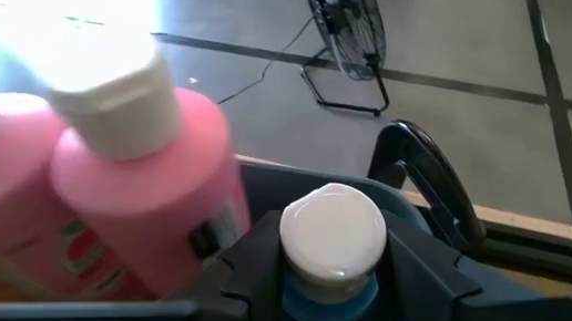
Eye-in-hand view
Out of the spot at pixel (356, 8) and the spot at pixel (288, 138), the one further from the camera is the spot at pixel (288, 138).
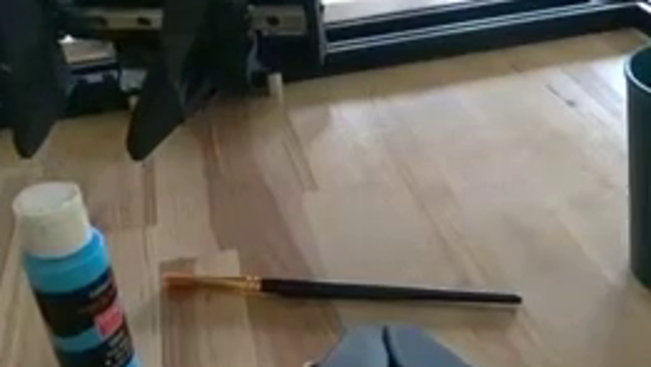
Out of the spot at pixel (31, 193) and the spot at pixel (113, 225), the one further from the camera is the spot at pixel (113, 225).
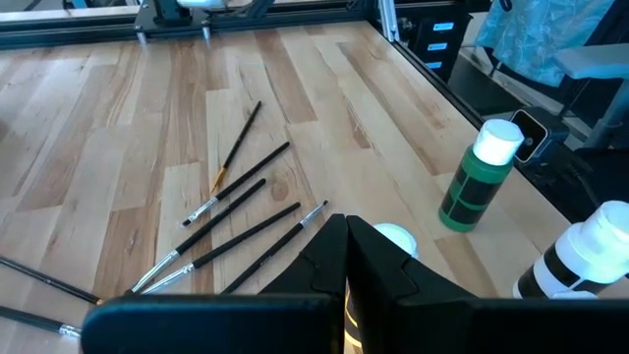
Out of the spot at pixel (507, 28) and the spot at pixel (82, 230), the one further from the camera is the spot at pixel (507, 28).
